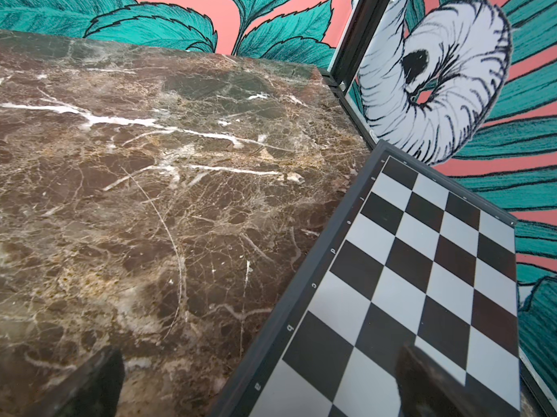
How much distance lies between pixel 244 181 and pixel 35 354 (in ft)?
0.561

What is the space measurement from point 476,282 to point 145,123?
0.946 ft

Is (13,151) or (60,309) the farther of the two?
(13,151)

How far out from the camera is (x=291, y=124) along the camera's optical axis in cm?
31.0

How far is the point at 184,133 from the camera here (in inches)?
9.98

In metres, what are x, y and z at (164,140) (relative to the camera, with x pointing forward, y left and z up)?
(0.242, 0.106, 0.059)

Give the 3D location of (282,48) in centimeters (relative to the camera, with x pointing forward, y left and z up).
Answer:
(42.7, -0.5, 23.7)

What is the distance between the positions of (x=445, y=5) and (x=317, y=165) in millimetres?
233

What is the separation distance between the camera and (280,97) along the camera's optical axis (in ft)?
1.107

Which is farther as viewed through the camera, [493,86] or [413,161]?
[493,86]

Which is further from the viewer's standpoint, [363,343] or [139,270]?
[139,270]

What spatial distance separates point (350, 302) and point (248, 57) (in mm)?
345

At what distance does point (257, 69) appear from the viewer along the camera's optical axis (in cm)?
36.5

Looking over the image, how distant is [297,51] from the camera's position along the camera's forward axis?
1.436 feet

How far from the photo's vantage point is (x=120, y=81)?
10.79 inches

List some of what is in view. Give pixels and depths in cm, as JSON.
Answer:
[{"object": "black-and-white chequered board", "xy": [419, 281], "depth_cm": 17.7}]

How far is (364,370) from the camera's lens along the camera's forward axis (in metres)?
0.136

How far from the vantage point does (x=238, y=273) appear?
187mm
